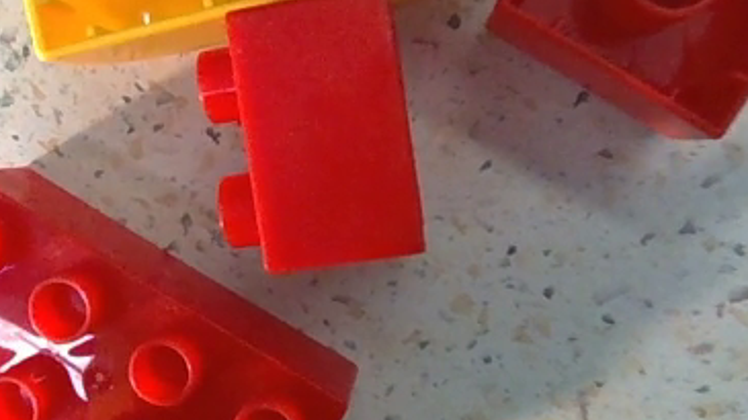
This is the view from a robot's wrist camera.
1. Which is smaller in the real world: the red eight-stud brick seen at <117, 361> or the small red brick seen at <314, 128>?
small red brick
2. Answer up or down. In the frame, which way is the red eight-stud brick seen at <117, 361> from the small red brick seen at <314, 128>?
down
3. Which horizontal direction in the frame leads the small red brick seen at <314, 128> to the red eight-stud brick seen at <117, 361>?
left
